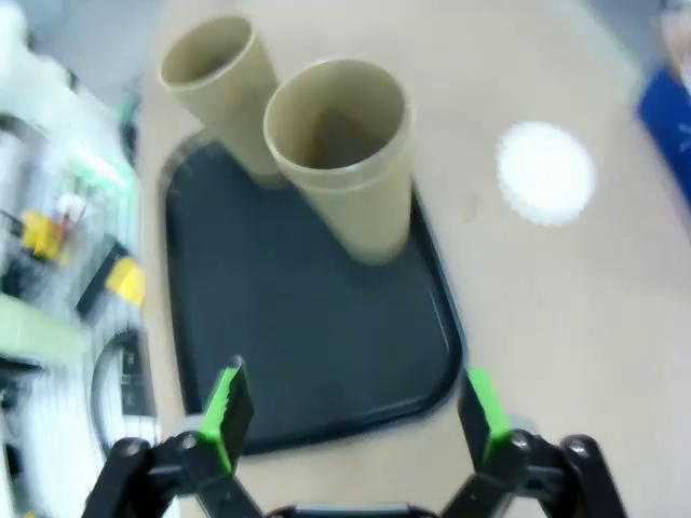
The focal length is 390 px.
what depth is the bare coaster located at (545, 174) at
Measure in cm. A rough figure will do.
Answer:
34
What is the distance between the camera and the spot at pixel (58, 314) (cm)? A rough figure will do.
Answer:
59
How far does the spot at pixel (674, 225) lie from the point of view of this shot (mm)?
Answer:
298
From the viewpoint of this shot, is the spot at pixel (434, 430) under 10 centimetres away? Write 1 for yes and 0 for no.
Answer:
0
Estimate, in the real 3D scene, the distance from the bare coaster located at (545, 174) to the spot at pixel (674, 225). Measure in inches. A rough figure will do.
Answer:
6
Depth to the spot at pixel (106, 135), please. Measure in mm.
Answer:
575
